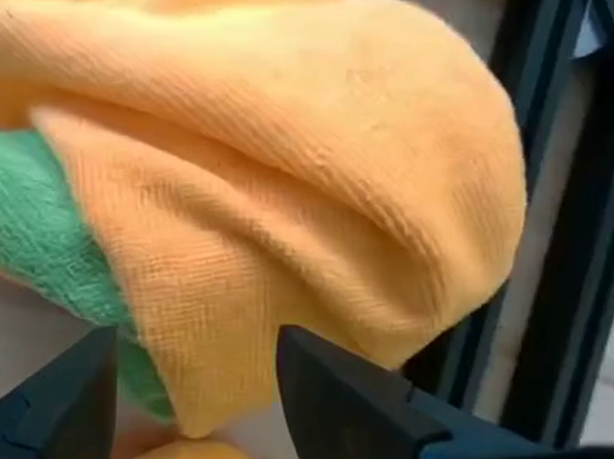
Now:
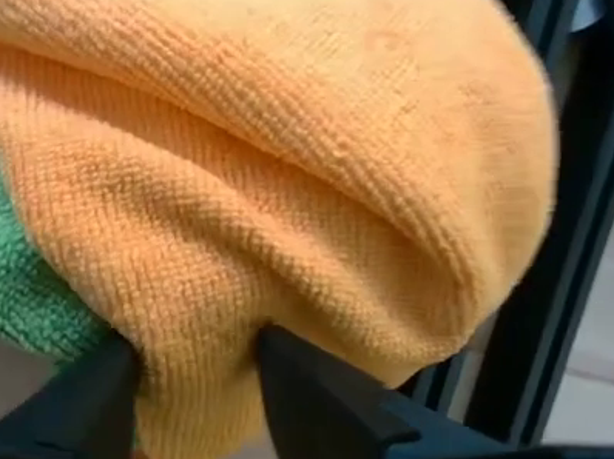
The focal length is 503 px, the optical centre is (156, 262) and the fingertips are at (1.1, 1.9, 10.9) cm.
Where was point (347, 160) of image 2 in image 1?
[326, 167]
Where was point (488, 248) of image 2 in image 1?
[454, 239]
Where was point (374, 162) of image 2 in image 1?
[347, 168]
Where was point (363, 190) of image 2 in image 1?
[340, 189]
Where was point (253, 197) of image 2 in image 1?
[257, 197]
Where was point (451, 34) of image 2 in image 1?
[420, 69]
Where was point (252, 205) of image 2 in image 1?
[255, 203]
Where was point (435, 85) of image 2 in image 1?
[403, 108]
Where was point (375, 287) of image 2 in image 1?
[358, 269]
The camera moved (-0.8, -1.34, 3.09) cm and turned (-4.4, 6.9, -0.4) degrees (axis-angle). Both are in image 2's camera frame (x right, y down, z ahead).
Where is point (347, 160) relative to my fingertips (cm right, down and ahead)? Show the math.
Match in image 1: (326, 167)
Lens distortion: small
With the camera's turn undone = (326, 167) rotated by (4.4, -6.9, 0.4) degrees = (264, 131)
Parallax in x = 264 - 347 = -83 px
Pixels from centre = 264 - 156 = 108 px
Depth = (focal length * move right - pixels from centre * move ahead) / parallax = (503 * (-0.8) - 108 * 3.09) / (-83) = (-402.4 - 333.72) / (-83) = -736.12 / (-83) = 8.9 cm
Right of the camera = (x - centre x) * depth / focal length = (347 - 156) * 8.9 / 503 = 3.4 cm
Down from the camera = (y - centre y) * depth / focal length = (160 - 262) * 8.9 / 503 = -1.8 cm
Offset = (right, down, depth) - fingertips = (3.4, -1.8, 8.9) - (1.1, 1.9, 10.9) = (2.3, -3.7, -2.0) cm
If I closed now, would that point be between the fingertips? no
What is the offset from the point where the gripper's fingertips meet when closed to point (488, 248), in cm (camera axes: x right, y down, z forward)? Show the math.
Match in image 1: (454, 239)
Lens distortion: small
With the camera's turn undone = (454, 239) rotated by (4.4, -6.9, 0.4) degrees = (379, 204)
Parallax in x = 379 - 488 = -109 px
Pixels from centre = 379 - 156 = 223 px
Depth = (focal length * move right - pixels from centre * move ahead) / parallax = (503 * (-0.8) - 223 * 3.09) / (-109) = (-402.4 - 689.07) / (-109) = -1091.47 / (-109) = 10.0 cm
Right of the camera = (x - centre x) * depth / focal length = (488 - 156) * 10.0 / 503 = 6.6 cm
Down from the camera = (y - centre y) * depth / focal length = (248 - 262) * 10.0 / 503 = -0.3 cm
Offset = (right, down, depth) - fingertips = (6.6, -0.3, 10.0) - (1.1, 1.9, 10.9) = (5.5, -2.2, -0.9) cm
If I closed now, would that point be between the fingertips? no
